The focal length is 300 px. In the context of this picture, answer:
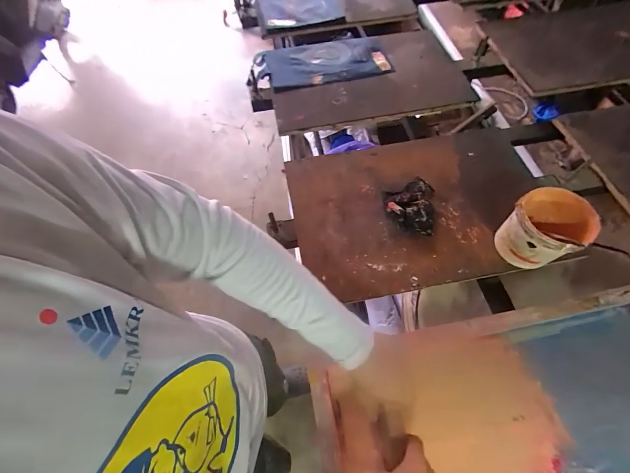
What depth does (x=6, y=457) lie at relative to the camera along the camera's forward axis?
0.141 meters

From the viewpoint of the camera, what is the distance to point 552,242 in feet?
1.714

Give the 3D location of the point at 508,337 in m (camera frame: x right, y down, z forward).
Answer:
(0.365, 0.189, 0.557)

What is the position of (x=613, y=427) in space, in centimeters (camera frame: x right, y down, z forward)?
(48.6, 31.1, 48.3)

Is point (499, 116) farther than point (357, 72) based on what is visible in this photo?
Yes

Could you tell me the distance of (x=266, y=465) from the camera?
3.784 feet

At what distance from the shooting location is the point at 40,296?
0.556 ft

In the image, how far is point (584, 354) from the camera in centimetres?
54.4

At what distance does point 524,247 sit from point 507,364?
22.1cm

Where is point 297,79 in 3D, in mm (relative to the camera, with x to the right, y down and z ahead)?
(-56, -526, 992)

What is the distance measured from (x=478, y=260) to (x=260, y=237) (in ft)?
1.618

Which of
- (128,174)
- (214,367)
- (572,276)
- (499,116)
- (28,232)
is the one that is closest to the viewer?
(28,232)

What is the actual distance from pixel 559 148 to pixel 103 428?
280.5 centimetres

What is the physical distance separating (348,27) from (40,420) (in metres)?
1.395

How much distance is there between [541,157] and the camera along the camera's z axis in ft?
7.093

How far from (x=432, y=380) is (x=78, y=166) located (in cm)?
57.5

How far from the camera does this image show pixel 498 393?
51.4cm

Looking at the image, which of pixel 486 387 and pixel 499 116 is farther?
pixel 499 116

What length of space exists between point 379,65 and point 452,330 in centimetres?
90.0

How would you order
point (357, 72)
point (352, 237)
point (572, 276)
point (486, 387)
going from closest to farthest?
point (486, 387), point (352, 237), point (357, 72), point (572, 276)

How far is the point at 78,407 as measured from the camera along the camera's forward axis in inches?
6.80

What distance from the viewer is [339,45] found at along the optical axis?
42.06 inches

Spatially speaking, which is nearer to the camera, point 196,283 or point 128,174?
point 128,174
